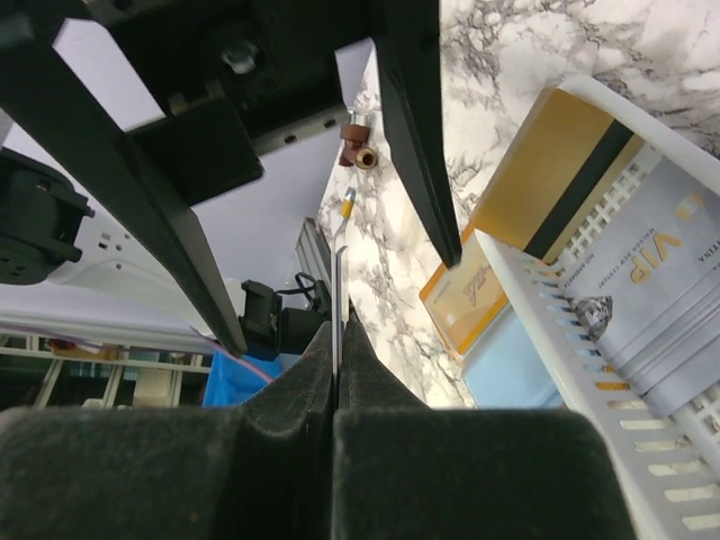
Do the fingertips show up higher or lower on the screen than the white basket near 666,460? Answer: Higher
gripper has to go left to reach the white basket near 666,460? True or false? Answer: False
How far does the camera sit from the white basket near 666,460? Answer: 0.179 m
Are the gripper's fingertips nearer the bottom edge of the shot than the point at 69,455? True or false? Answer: False
